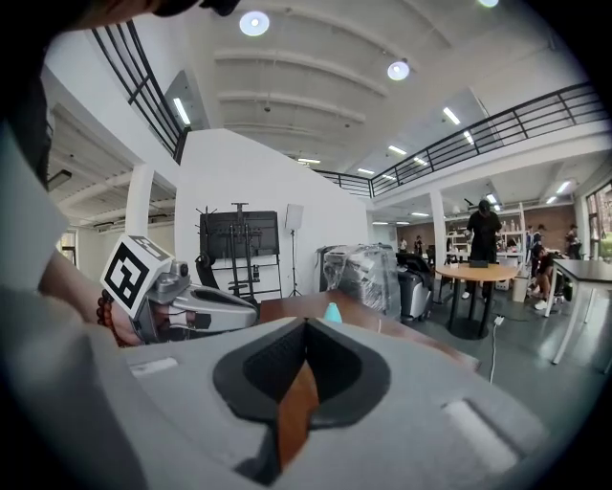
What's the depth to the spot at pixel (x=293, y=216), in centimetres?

216.1 centimetres, roughly.

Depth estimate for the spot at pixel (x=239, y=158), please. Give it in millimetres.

About 2194 millimetres.

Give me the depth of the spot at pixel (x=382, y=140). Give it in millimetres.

Looks like 4169 millimetres.

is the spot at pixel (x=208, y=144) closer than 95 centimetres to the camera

no

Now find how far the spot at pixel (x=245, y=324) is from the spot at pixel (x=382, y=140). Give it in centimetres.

Approximately 629.1 centimetres.

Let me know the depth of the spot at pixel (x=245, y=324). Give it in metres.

Around 0.148 metres.

